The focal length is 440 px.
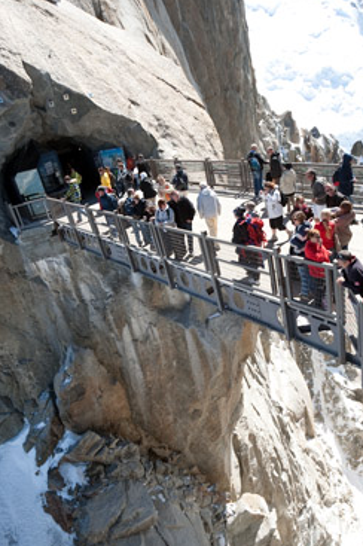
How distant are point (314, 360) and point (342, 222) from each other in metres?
13.7

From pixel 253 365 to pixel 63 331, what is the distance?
6984mm

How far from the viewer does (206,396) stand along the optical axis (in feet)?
41.4

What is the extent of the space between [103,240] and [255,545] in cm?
1024

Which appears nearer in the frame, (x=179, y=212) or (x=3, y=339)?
(x=179, y=212)

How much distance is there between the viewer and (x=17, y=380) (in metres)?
16.3

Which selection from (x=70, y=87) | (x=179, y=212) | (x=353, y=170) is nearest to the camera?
(x=179, y=212)

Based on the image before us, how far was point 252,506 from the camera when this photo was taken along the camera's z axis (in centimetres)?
1373

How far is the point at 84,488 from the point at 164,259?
7915mm

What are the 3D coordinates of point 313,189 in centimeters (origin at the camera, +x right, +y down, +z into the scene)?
(334, -210, 1094)

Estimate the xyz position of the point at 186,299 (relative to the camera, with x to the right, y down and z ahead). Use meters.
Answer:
(0.15, 0.71, 11.52)

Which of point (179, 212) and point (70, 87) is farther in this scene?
point (70, 87)

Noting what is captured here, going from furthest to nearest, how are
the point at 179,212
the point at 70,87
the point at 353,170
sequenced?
the point at 70,87 > the point at 353,170 > the point at 179,212

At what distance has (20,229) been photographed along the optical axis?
14.2 meters

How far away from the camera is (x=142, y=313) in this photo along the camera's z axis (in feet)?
39.9

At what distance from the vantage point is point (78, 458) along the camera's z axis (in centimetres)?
1350

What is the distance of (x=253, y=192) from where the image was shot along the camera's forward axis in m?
15.9

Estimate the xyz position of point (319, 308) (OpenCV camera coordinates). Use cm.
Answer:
(222, 58, 695)

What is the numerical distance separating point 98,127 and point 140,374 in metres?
9.26

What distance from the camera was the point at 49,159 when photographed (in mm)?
17859

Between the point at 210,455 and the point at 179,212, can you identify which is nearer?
the point at 179,212

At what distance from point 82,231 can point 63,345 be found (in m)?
4.28

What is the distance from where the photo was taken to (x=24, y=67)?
13750mm
